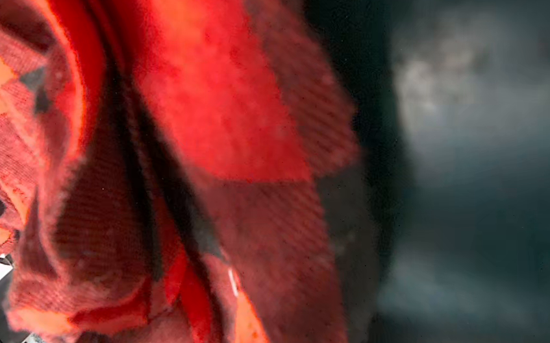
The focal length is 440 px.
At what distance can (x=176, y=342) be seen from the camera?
0.092 metres

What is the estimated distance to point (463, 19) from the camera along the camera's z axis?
0.044 metres

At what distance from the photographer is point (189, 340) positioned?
3.62 inches

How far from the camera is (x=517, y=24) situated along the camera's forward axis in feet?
0.137

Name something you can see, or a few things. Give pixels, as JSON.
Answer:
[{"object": "plaid cloth", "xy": [134, 1]}]
